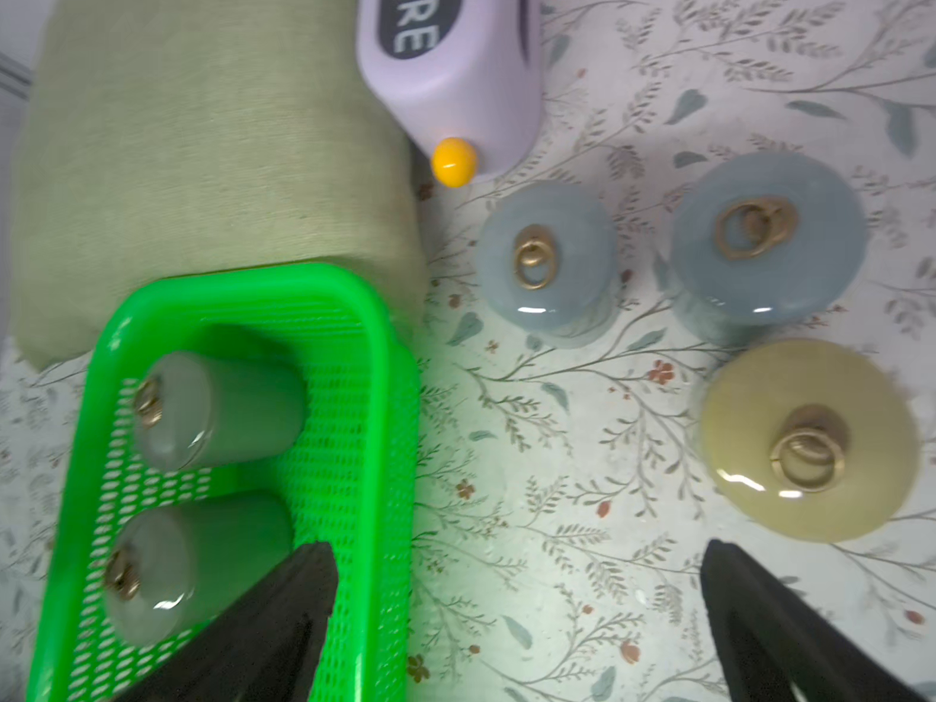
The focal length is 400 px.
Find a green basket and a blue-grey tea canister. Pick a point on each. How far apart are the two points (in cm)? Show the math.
Green basket: at (303, 313), depth ≈ 29.6 cm
Blue-grey tea canister: at (769, 224), depth ≈ 17.5 cm
Gap in the image plane ≈ 27.2 cm
Depth gap = 29.6 - 17.5 = 12.1 cm
Total distance = √(gap in the image plane² + depth gap²) = √(27.2² + 12.1²) = 29.8 cm
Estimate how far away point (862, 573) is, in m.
0.23
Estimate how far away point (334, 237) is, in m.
0.26
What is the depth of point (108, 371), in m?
0.31
